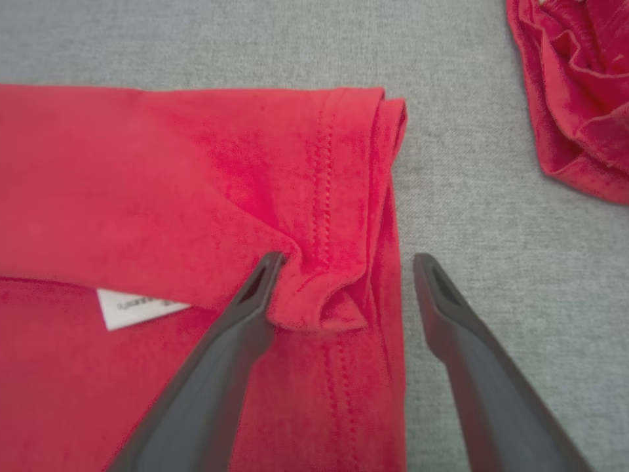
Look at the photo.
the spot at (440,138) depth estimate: 122 mm
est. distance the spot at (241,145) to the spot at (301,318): 62 mm
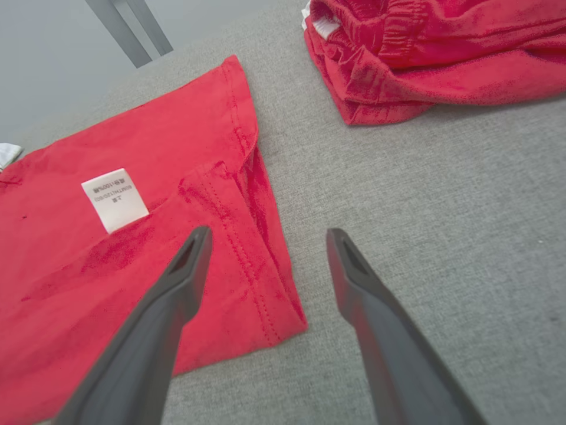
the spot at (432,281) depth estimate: 131 mm
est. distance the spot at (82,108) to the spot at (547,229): 418 mm
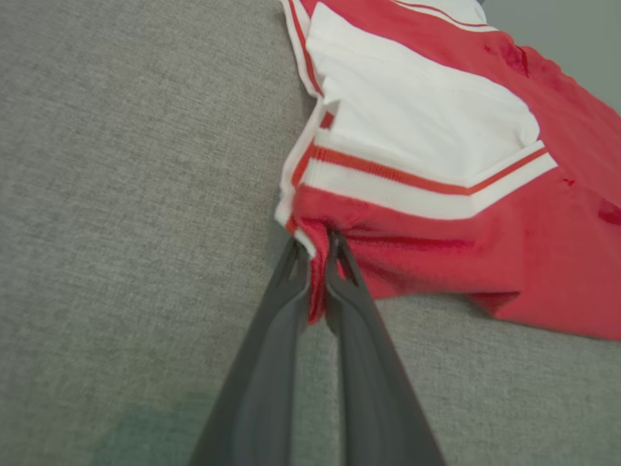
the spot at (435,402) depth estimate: 113 mm
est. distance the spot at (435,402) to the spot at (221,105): 140 mm
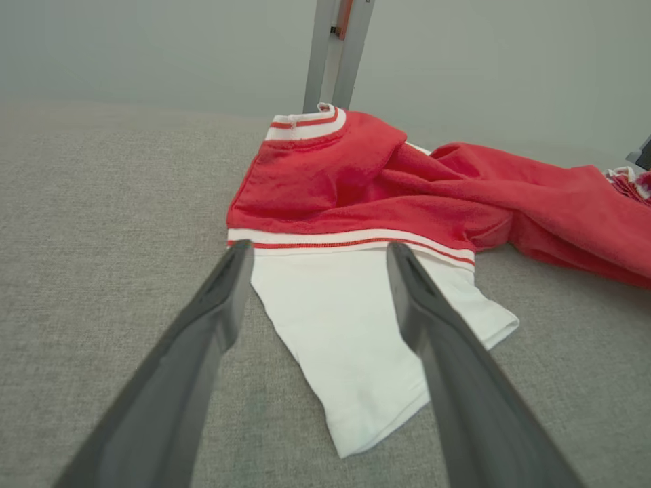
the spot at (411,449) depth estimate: 151 mm
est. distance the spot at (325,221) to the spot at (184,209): 99 mm
